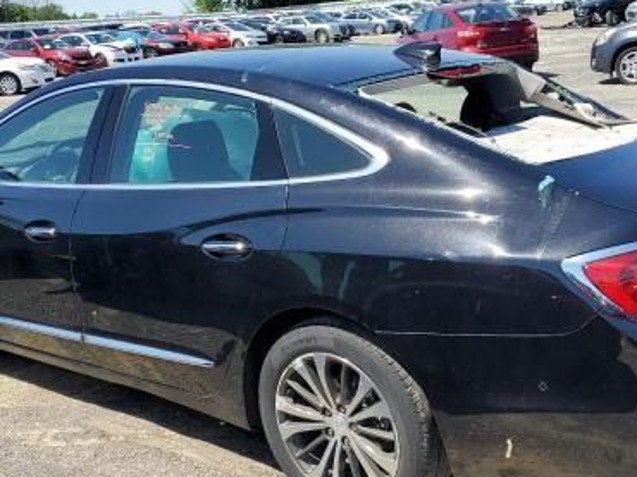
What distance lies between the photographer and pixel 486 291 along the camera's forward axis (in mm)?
2700

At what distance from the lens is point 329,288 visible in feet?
9.83

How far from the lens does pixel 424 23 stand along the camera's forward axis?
20.1 m

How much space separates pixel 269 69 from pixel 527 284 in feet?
4.77

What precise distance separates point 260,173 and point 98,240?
84cm

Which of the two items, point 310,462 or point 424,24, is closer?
point 310,462

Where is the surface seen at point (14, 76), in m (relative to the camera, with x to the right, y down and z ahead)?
(-8.97, -4.77, 27.34)

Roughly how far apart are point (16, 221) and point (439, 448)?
7.41 ft

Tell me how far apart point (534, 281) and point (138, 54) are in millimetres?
35403

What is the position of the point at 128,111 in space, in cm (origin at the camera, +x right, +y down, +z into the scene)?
(-80, -53, 388)

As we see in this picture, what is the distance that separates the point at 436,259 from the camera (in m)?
2.79

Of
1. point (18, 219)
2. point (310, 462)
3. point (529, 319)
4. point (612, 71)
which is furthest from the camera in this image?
point (612, 71)

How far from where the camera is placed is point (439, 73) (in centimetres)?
369

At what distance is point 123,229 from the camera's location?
3.66 m

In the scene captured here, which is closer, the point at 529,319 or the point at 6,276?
the point at 529,319

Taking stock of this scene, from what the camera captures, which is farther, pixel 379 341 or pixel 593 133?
pixel 593 133

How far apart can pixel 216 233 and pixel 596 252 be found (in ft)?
4.54

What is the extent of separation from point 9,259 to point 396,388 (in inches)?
84.7

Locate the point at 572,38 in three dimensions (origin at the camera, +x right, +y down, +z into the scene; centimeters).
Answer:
(845, -663, 3057)

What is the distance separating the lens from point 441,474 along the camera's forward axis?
2986 millimetres

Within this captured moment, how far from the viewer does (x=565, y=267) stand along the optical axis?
8.52 feet

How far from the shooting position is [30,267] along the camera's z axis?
13.5 ft

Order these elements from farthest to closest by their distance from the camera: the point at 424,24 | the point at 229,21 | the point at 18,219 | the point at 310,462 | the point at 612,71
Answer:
the point at 229,21 > the point at 424,24 > the point at 612,71 > the point at 18,219 > the point at 310,462
